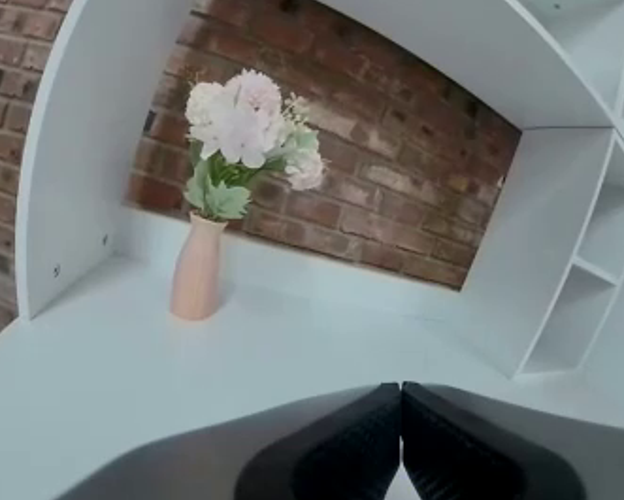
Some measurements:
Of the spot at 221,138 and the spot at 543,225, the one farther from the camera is the spot at 543,225.
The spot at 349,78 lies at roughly 20.0 inches from the camera.
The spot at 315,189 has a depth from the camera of 22.4 inches.
